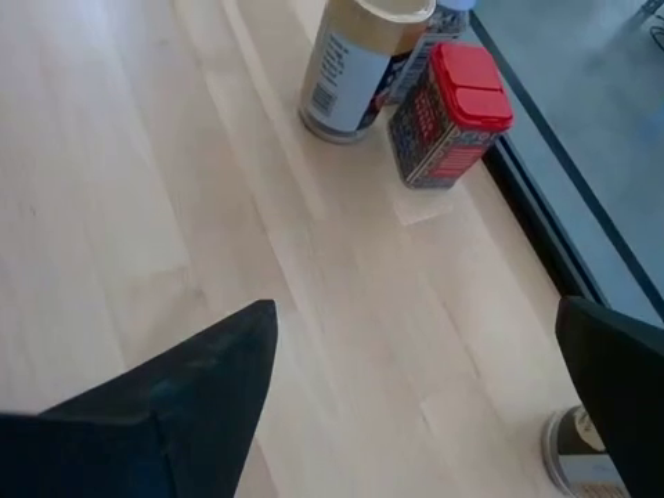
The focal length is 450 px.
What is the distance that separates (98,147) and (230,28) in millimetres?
142

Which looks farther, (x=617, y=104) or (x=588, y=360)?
(x=617, y=104)

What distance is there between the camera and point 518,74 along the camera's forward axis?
1839 millimetres

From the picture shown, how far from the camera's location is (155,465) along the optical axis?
0.063 m

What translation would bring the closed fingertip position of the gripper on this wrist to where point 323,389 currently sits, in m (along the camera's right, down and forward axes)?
(-0.024, 0.062, 0.152)

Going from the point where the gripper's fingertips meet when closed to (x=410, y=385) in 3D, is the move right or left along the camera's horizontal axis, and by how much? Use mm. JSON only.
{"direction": "right", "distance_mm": 28}

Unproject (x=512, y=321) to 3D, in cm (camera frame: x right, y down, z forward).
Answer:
(12.9, 5.2, 31.1)

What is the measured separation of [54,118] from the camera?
28.5 cm

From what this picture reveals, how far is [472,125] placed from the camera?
269 millimetres

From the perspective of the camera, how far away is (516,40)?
193.1cm

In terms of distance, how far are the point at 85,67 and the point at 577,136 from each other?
1.928 meters

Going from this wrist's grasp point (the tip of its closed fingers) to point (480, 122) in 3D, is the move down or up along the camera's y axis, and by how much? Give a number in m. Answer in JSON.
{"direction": "up", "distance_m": 0.096}

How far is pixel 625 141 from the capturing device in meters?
1.874

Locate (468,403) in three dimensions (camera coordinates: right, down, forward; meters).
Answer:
(0.086, 0.097, 0.278)

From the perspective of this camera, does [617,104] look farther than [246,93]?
Yes

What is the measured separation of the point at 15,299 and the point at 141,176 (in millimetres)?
93

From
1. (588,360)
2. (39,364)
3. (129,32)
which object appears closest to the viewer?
(588,360)

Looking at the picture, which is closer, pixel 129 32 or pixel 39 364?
pixel 39 364

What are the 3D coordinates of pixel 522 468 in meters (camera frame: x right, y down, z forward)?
(0.118, 0.136, 0.270)

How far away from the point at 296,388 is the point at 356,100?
18.1 cm

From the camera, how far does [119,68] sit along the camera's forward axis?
1.019 feet

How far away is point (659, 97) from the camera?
82.42 inches

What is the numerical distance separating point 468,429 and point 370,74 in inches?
8.84

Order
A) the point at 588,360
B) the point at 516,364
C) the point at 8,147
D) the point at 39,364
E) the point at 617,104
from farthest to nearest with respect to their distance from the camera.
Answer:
the point at 617,104
the point at 516,364
the point at 8,147
the point at 39,364
the point at 588,360

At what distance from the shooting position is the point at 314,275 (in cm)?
28.7

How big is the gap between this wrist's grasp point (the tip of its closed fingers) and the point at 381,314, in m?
0.182

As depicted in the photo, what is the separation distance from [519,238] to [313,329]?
183mm
